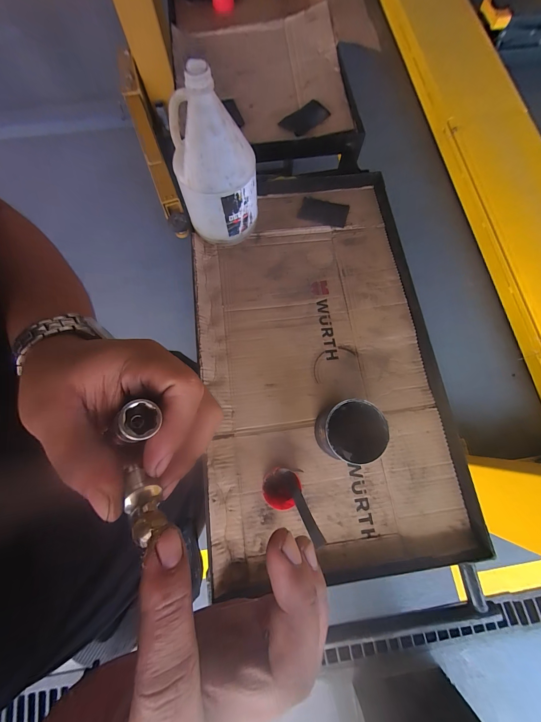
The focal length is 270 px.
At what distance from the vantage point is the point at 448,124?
1.47 metres

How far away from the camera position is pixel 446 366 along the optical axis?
5.077 ft

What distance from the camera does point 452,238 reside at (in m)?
1.47

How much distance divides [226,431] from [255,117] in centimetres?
78.1

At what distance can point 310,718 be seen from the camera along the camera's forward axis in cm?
99.5

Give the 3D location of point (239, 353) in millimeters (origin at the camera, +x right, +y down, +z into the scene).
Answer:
(-63, -16, 554)

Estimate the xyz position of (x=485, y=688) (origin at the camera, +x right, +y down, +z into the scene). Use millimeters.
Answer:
(807, 1227, 1020)

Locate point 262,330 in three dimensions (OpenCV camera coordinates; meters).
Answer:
(-0.016, -0.064, 0.569)

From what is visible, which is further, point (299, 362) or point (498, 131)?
point (498, 131)

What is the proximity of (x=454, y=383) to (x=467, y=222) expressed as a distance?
3.012 feet

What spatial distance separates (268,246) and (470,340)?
1.36m

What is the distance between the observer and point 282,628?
0.11 meters

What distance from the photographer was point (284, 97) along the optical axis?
2.278ft

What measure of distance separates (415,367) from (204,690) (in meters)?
0.56

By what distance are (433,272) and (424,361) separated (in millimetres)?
1221

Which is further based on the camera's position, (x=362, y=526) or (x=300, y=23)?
(x=300, y=23)

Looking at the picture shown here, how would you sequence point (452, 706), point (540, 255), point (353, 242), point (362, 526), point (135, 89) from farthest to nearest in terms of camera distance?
point (135, 89), point (540, 255), point (452, 706), point (353, 242), point (362, 526)

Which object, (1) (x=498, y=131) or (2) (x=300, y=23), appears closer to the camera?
(2) (x=300, y=23)

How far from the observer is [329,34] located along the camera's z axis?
0.70 m

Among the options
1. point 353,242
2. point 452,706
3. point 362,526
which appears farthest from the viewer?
point 452,706

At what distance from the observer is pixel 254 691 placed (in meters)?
0.10

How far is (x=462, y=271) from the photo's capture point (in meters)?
1.43

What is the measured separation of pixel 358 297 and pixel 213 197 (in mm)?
346
